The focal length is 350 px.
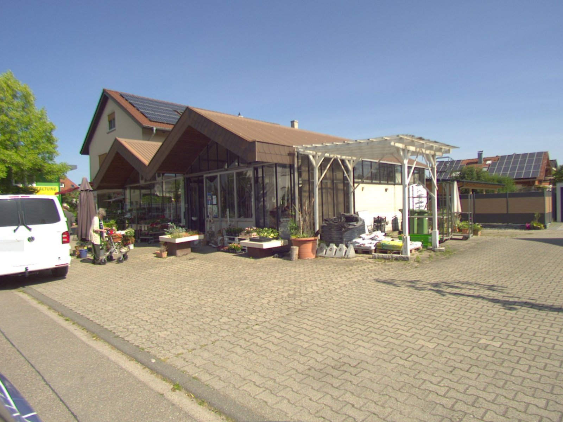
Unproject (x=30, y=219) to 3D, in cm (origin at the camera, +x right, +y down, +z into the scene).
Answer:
(-534, 18, 744)

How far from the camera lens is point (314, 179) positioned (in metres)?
11.6

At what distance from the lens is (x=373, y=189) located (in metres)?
13.3

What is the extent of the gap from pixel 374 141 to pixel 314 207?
3.66m

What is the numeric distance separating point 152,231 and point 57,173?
68.0 ft

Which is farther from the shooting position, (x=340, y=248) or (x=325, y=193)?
(x=325, y=193)

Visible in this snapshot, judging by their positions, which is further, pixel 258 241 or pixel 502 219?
pixel 502 219

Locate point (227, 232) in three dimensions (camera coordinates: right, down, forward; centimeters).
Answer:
(-175, 69, 1137)

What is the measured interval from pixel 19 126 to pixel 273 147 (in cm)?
2669

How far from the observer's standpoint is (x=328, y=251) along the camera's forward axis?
9437mm

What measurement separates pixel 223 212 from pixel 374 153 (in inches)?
233

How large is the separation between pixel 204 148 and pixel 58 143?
22.5 m

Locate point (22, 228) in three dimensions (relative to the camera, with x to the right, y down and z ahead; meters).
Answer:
(-5.38, 0.34, 7.26)

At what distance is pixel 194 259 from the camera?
10.3 m

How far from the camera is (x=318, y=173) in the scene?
10.3m

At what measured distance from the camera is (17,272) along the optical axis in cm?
713

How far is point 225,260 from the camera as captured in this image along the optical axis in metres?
9.90

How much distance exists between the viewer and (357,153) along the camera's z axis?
10.1 m

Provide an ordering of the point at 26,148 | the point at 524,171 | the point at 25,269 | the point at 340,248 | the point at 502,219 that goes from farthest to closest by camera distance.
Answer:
1. the point at 524,171
2. the point at 26,148
3. the point at 502,219
4. the point at 340,248
5. the point at 25,269

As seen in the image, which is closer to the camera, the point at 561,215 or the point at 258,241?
the point at 258,241

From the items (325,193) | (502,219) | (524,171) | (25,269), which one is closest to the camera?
(25,269)

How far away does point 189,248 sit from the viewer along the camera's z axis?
10.8 metres

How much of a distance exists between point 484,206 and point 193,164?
18.1 meters
